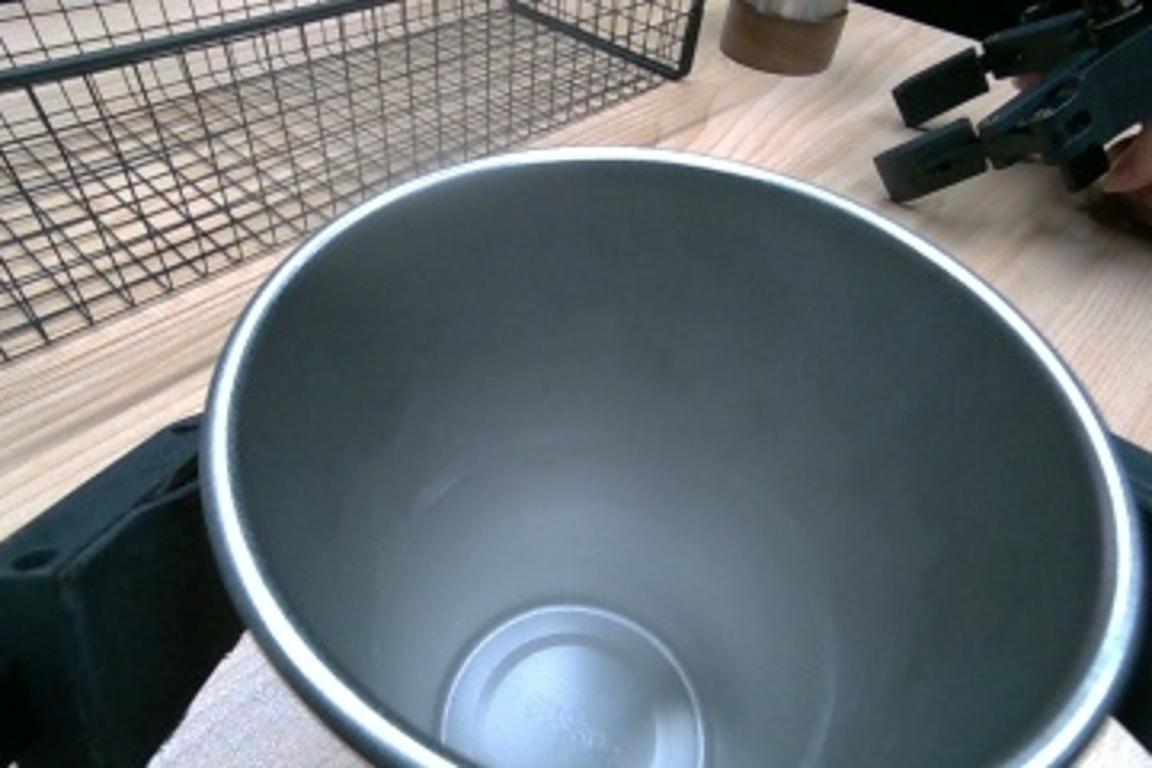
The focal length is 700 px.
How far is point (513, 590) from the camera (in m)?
0.143
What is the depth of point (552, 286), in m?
0.107
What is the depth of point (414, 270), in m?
0.085
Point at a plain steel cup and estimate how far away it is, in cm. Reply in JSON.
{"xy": [670, 504], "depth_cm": 13.1}
